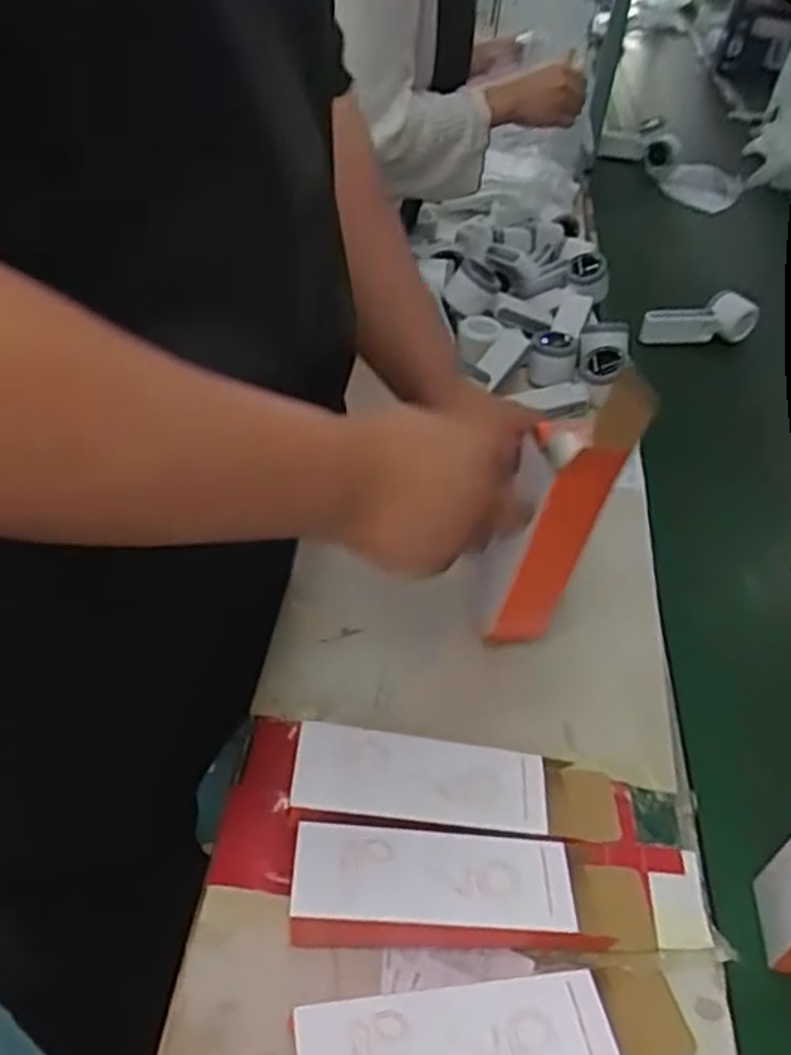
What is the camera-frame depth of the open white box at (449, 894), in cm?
54.8
